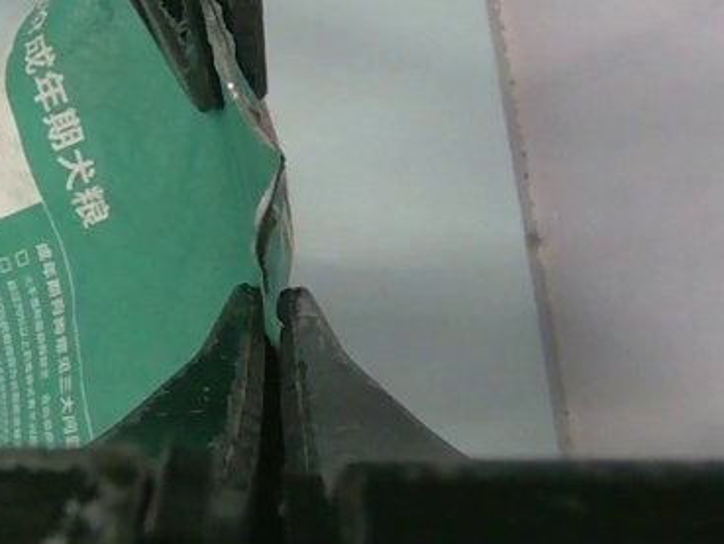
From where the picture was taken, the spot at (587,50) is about 26 inches away.
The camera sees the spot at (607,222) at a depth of 26 inches.
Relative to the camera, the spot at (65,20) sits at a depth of 7 inches.
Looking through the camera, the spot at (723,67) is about 23 inches away.
